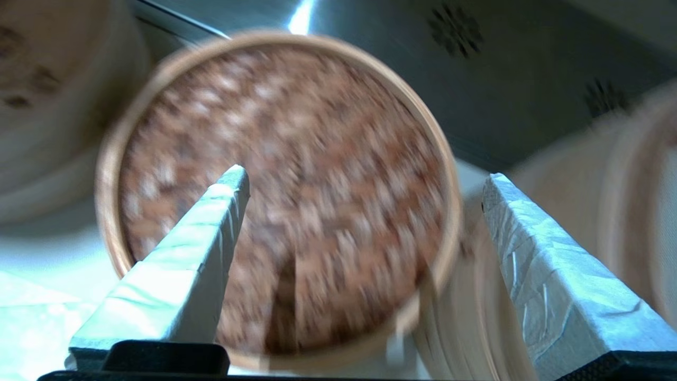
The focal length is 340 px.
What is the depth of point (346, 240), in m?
0.252
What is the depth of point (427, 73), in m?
0.440
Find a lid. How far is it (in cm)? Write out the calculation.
Pixel: (296, 191)
Opposite edges: (170, 83), (398, 307)
Size in pixels = √((398 − 170)² + (307 − 83)²) = 320 px
True size ≈ 23.6 cm
Depth = focal length × true size / size in pixels = 340 × 23.6 / 320 = 25.1 cm
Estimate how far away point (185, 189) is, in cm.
23.8
